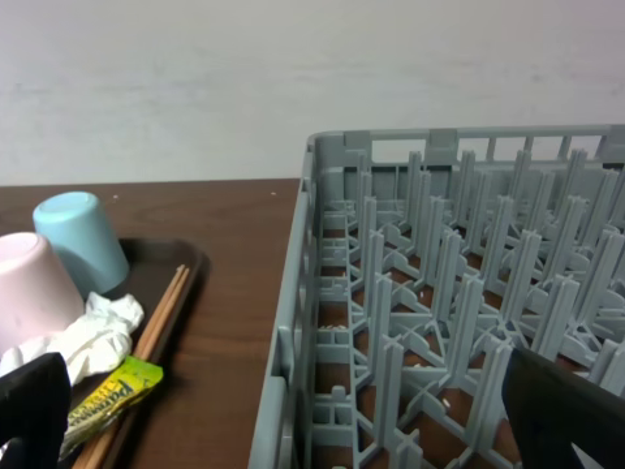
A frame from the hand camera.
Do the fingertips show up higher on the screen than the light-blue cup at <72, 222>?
No.
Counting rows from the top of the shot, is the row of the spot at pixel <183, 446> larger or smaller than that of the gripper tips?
The row number is larger for the spot at pixel <183, 446>.
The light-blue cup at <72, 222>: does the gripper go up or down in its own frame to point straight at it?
You'd move down.
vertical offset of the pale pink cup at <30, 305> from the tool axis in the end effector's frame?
The gripper should go 10.9 cm down.
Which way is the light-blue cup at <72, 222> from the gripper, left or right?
left
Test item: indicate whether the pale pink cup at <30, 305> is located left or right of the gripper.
Easy: left.
